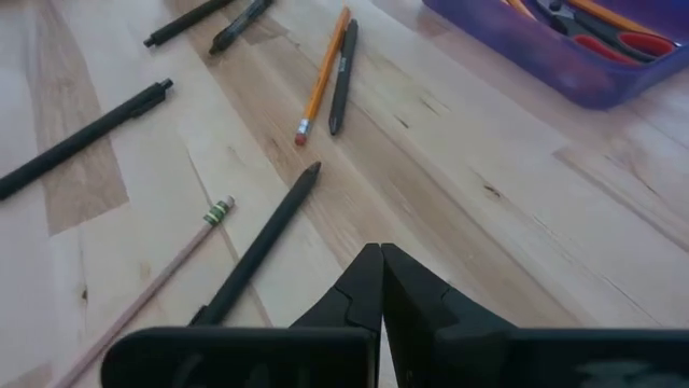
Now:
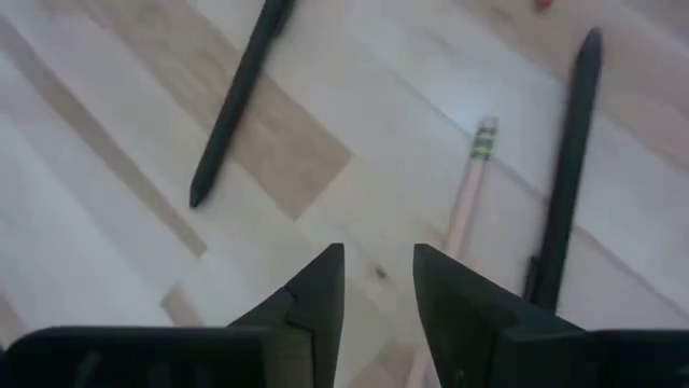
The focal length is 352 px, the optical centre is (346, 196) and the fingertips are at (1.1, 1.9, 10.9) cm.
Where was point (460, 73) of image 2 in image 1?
[229, 168]
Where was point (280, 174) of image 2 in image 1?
[67, 199]
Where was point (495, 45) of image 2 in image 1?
[260, 158]
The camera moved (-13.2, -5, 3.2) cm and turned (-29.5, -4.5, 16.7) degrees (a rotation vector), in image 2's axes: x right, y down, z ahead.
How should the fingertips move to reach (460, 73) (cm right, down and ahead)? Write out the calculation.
In image 1: (229, 168)
Lens distortion: small
With the camera's turn undone = (229, 168) rotated by (29.5, 4.5, -16.7) degrees = (210, 5)
Parallax in x = 210 - 460 = -250 px
Pixels from centre = 210 - 346 = -136 px
Depth = (focal length * move right - pixels from centre * move ahead) / parallax = (352 * (-13.2) - (-136) * 3.2) / (-250) = (-4646.4 - (-435.2)) / (-250) = -4211.2 / (-250) = 16.8 cm
Right of the camera = (x - centre x) * depth / focal length = (460 - 346) * 16.8 / 352 = 5.4 cm
Down from the camera = (y - centre y) * depth / focal length = (73 - 196) * 16.8 / 352 = -5.9 cm
From the fingertips = (right, down, depth) - fingertips = (5.4, -5.9, 16.8) - (1.1, 1.9, 10.9) = (4.3, -7.8, 5.9) cm
Between the fingers? no
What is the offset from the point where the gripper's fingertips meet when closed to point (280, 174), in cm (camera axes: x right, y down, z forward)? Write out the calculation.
In image 1: (67, 199)
Lens distortion: small
With the camera's turn undone = (67, 199) rotated by (29.5, 4.5, -16.7) degrees = (78, 94)
Parallax in x = 78 - 280 = -202 px
Pixels from centre = 78 - 346 = -268 px
Depth = (focal length * move right - pixels from centre * move ahead) / parallax = (352 * (-13.2) - (-268) * 3.2) / (-202) = (-4646.4 - (-857.6)) / (-202) = -3788.8 / (-202) = 18.8 cm
Right of the camera = (x - centre x) * depth / focal length = (280 - 346) * 18.8 / 352 = -3.5 cm
Down from the camera = (y - centre y) * depth / focal length = (174 - 196) * 18.8 / 352 = -1.2 cm
From the fingertips = (right, down, depth) - fingertips = (-3.5, -1.2, 18.8) - (1.1, 1.9, 10.9) = (-4.6, -3.1, 7.9) cm
Between the fingers? no
